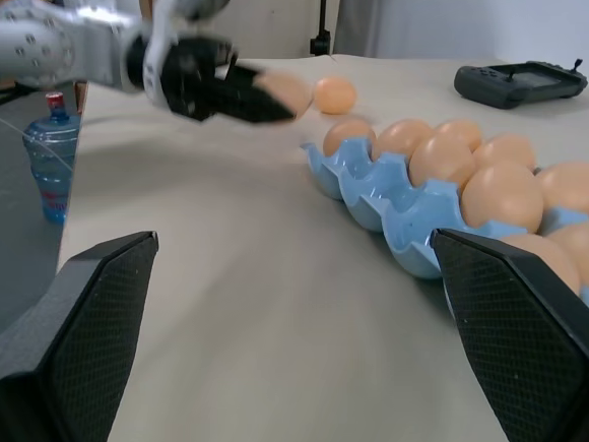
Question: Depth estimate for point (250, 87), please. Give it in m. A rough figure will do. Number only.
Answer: 0.29

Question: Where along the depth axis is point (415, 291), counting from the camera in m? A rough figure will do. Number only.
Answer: 0.21

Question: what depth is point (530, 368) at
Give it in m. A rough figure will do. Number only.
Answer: 0.07

